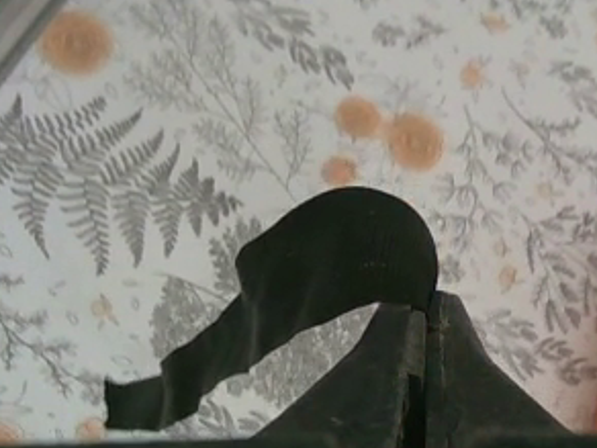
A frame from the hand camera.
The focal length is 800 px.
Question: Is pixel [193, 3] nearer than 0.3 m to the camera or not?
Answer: no

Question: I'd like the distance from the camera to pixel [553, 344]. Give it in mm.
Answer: I'd estimate 509 mm.

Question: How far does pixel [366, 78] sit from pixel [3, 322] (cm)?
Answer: Just about 26.0 cm.

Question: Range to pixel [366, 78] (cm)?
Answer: I'd say 52.8 cm.

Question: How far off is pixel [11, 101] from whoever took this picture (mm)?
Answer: That's 486 mm.

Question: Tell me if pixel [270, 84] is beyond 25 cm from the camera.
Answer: yes

